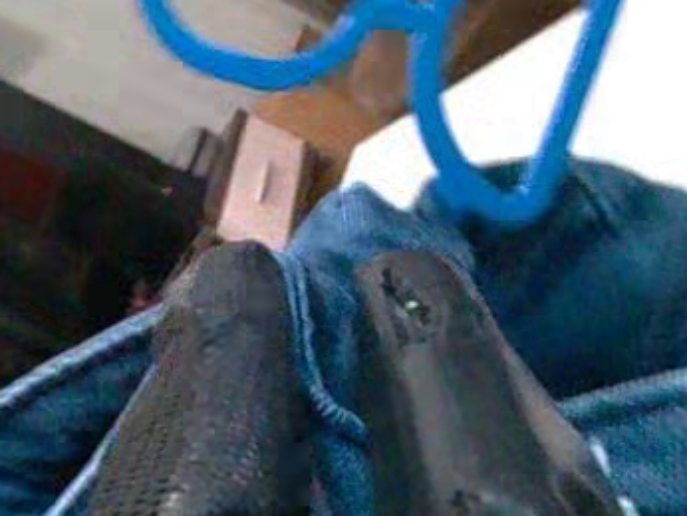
The camera is separated from pixel [390, 356] by 7.4 centimeters.
The Euclidean distance from pixel [370, 437] to pixel [390, 356] measures 0.8 centimeters.
The distance between the lens and pixel [171, 471] is 6.0 centimeters.
Pixel [423, 395] and pixel [441, 352] are 0.5 centimeters apart.
The direct distance between pixel [171, 471] and pixel [239, 376] works out to 1.1 centimeters.
The scene depth at pixel [239, 376] is 6.8 centimeters.
Measured from the camera, pixel [423, 395] is 6.8 centimeters away.
The camera is separated from pixel [547, 419] by 6.8 centimeters.
